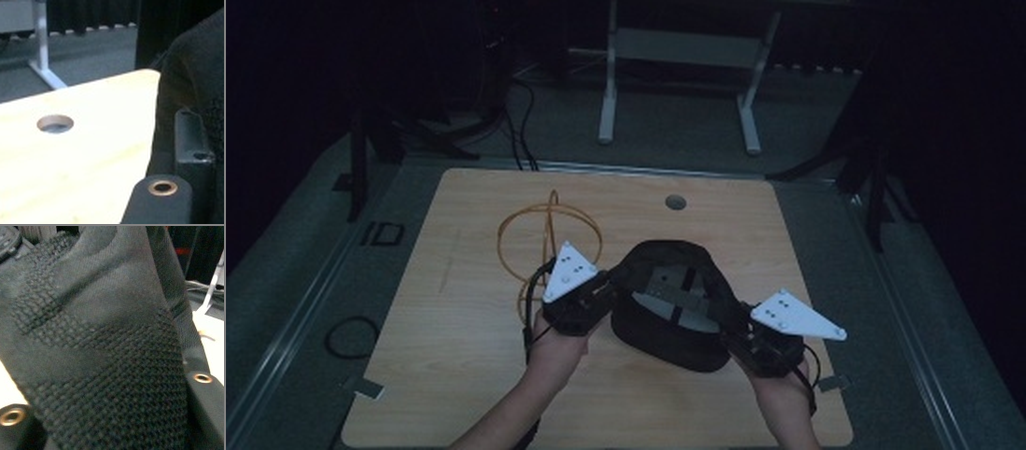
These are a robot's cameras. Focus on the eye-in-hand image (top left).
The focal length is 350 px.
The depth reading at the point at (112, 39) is 2.60 m.
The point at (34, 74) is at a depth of 2.02 m.
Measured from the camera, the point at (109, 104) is 0.57 m away.
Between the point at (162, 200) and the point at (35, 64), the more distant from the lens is the point at (35, 64).
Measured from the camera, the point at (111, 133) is 0.50 m away.
